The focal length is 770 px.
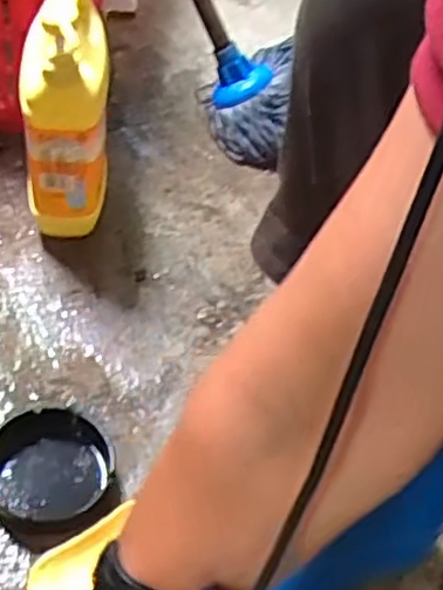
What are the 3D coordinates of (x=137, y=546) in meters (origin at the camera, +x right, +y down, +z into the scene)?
(-0.038, 0.112, 0.336)

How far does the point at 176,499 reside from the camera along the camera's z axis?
1.055 ft

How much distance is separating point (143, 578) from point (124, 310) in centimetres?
42.4

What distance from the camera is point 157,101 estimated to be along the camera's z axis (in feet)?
3.296

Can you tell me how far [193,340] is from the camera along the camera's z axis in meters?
0.734

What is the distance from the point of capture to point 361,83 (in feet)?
1.045

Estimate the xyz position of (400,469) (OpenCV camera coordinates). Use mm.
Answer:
(67, 67, 298)

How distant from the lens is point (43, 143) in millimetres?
674

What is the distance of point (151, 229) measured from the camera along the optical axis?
0.830 meters

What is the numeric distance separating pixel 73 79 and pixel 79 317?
0.723 ft

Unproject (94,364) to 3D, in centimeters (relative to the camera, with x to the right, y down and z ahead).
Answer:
(-12.0, 6.4, 70.2)

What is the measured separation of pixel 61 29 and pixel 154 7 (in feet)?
2.002

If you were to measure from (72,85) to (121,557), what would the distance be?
0.435m

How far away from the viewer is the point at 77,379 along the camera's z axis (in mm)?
685

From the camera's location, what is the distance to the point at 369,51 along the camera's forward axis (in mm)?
310

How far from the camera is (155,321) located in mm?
740

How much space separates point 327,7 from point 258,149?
595 millimetres
